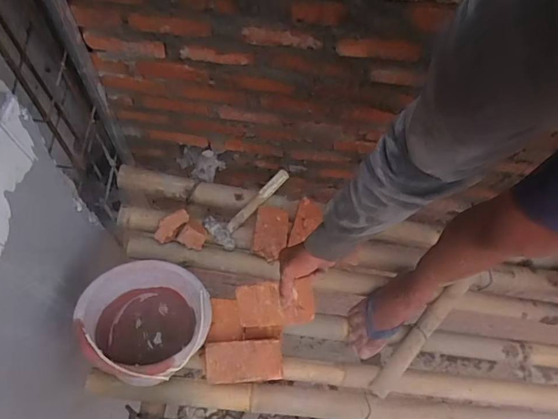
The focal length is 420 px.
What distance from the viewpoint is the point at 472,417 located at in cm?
92.2

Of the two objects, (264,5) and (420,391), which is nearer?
(264,5)

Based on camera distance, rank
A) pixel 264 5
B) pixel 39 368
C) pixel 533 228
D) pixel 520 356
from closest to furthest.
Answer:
pixel 533 228, pixel 264 5, pixel 39 368, pixel 520 356

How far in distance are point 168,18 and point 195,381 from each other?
2.348 ft

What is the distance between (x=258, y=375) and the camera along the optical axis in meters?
0.830

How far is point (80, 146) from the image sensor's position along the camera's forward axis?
3.414 ft

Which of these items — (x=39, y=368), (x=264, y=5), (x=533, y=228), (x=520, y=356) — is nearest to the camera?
(x=533, y=228)

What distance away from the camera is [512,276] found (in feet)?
3.379

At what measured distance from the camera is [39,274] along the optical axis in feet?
2.477

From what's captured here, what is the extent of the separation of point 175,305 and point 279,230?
0.290m

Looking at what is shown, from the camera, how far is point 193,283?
0.858m

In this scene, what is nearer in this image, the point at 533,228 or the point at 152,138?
the point at 533,228

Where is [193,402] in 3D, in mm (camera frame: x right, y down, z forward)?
(-179, 404, 872)

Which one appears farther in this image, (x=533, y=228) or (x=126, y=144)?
(x=126, y=144)

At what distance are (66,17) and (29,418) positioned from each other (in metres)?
0.786

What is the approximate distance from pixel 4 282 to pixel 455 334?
93.4cm

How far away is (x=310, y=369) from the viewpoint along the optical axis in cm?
92.2

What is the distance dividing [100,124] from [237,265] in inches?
18.65

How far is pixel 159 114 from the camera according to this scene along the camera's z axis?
0.969 meters

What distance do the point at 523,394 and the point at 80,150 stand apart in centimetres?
118.2

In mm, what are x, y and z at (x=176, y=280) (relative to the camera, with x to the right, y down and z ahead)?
(-217, 150, 879)

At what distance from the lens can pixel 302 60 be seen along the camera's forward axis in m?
0.793

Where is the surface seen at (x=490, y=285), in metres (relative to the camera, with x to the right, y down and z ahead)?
(0.499, 0.180, 1.031)
